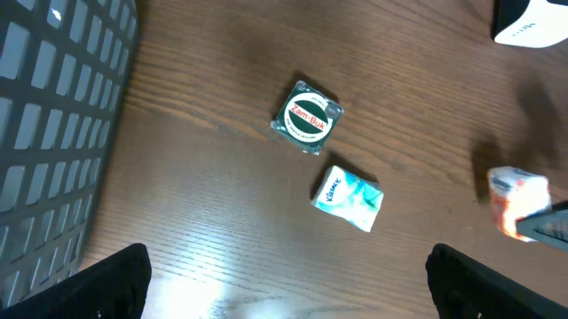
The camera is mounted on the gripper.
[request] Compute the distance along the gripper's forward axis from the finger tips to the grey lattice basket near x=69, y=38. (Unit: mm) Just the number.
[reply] 122
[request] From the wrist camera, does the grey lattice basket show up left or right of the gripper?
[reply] left
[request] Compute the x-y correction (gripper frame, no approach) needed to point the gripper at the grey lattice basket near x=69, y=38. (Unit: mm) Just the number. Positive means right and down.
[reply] -135, -62
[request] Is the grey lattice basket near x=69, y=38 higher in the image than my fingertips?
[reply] yes
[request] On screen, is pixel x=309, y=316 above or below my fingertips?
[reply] below
